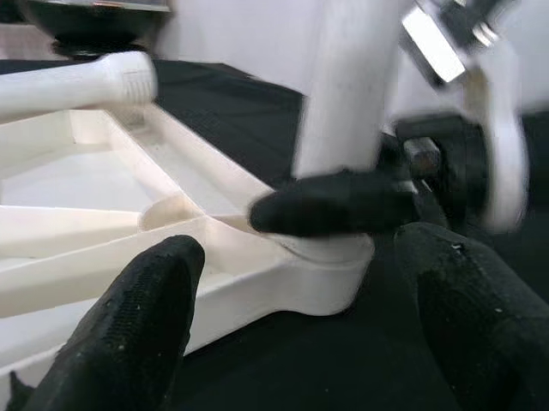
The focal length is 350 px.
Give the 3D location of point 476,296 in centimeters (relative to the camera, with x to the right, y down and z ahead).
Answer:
(3.6, 1.7, 6.4)

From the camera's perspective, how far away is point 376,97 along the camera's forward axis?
0.438ft

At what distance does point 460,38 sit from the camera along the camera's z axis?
0.128m

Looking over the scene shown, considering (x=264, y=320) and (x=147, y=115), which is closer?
(x=264, y=320)

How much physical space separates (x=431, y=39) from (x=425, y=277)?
0.325 ft

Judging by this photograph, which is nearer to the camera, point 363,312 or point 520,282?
point 520,282

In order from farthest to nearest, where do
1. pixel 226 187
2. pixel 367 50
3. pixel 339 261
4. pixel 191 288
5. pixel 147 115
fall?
pixel 147 115, pixel 226 187, pixel 339 261, pixel 367 50, pixel 191 288

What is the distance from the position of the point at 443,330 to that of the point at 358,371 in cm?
9.9

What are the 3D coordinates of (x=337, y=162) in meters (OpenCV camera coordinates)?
(0.023, -0.018, 0.145)

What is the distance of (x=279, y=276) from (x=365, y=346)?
0.055 m

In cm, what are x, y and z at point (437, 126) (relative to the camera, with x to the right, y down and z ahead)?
(6.1, -3.1, 13.7)

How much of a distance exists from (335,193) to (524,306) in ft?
0.267

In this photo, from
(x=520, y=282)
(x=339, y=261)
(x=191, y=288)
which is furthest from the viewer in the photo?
(x=339, y=261)

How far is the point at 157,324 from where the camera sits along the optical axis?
0.068 m

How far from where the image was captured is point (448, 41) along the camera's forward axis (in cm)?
13.0

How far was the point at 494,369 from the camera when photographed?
6.0 cm

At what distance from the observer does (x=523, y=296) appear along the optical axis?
62mm

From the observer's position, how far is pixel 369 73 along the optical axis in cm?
12.9

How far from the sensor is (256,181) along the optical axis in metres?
0.223

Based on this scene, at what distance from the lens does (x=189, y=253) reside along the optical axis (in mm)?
89

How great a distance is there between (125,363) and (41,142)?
302 mm

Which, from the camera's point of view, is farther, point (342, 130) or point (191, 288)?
point (342, 130)

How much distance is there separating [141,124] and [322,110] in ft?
0.930
